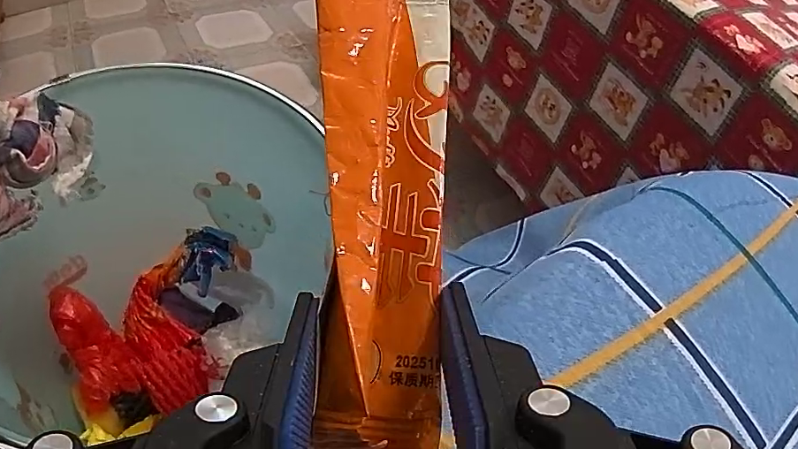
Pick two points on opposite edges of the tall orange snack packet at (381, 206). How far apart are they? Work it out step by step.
True span ~ 2.4 cm
Edges: (331, 207), (443, 206)
Span in the image = sqrt((443 - 331)**2 + (207 - 206)**2) = 112 px
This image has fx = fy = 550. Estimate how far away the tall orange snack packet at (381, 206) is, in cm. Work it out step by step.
Depth = focal length * true span / span in the image = 550 * 2.4 / 112 = 11.8 cm
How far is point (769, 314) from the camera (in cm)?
20.1
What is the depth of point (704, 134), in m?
0.560
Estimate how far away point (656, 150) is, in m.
0.630
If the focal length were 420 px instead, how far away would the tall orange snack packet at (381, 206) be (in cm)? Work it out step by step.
Depth = focal length * true span / span in the image = 420 * 2.4 / 112 = 9.0 cm
